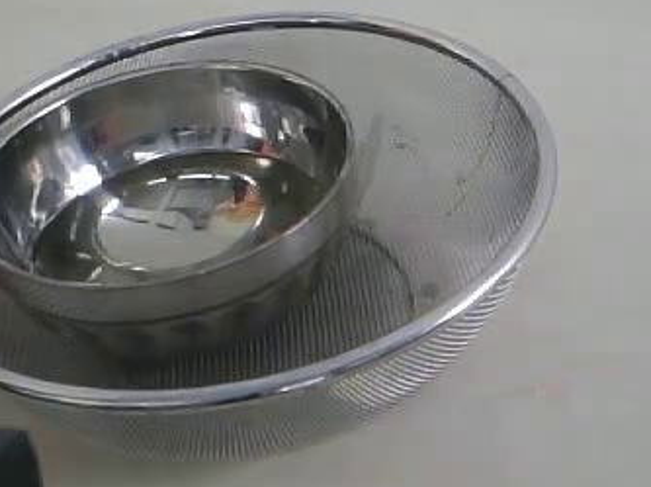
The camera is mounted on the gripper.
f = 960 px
Please tell me the depth of the spot at (517, 474) as seen from the camera. Use m.

That's 0.312 metres.

What is the distance between the camera and the spot at (0, 194) in m?

About 0.368 metres.

Guess how far the spot at (317, 454) is from the lens. Use m.

The spot at (317, 454) sits about 0.330 metres away.

I want to know how far the spot at (288, 462) is from the camera. Use m.

The depth is 0.329 metres.

Q: distance between the spot at (0, 194) and the spot at (284, 296) in m?

Roughly 0.117 metres in a straight line.

Find the distance between the spot at (284, 296) and the camera. Use m.

The spot at (284, 296) sits about 0.332 metres away.

